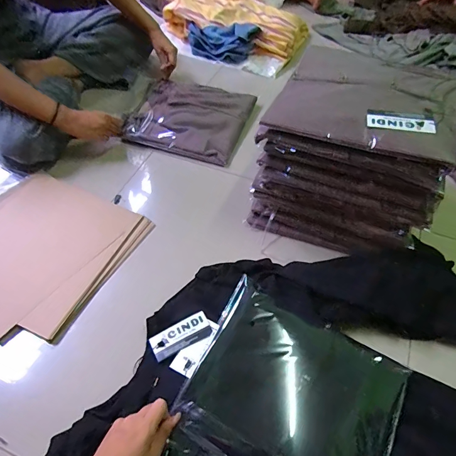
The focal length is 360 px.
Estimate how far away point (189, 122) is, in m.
0.852
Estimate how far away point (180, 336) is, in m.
0.526
